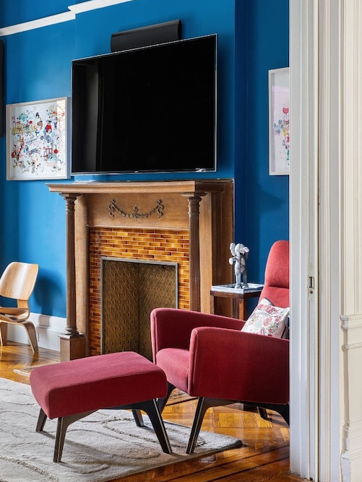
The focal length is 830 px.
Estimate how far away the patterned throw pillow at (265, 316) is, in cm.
404.3
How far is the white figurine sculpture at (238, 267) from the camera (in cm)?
472.3
